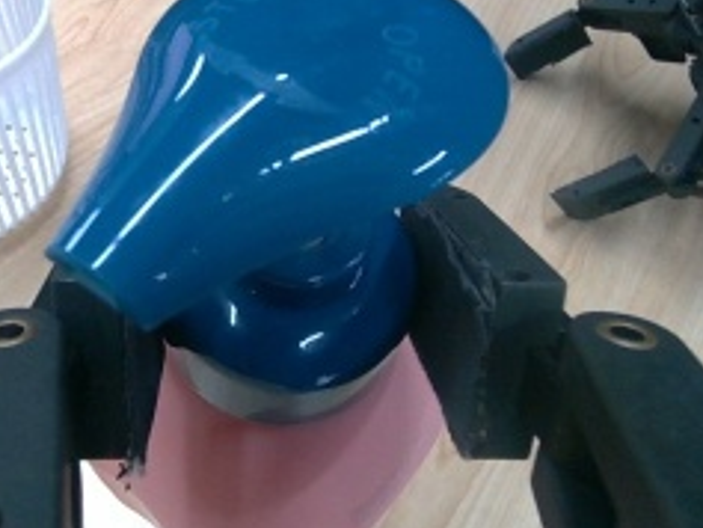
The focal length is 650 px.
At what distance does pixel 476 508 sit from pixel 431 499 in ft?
0.054

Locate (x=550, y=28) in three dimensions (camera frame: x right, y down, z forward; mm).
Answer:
(102, -124, 353)

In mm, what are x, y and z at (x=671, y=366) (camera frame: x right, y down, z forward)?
(33, 11, 76)

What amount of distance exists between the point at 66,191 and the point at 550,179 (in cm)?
24.0

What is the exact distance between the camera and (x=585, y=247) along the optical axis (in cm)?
32.3

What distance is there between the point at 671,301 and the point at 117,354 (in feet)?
0.955

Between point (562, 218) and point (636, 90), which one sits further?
point (636, 90)

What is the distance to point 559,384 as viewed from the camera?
0.268ft

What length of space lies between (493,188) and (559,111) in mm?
73

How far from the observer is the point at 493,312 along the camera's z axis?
0.083 metres

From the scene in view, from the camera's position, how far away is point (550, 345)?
0.086m

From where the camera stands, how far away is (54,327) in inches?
2.84

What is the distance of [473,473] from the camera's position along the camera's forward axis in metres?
0.259

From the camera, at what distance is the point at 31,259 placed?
27.0 centimetres

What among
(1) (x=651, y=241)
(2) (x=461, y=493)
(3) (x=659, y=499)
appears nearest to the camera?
(3) (x=659, y=499)

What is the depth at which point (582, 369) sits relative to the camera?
7.5 centimetres

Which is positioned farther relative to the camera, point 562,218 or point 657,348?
point 562,218

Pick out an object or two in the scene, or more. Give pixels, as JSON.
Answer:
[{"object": "pink bottle", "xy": [280, 505]}]
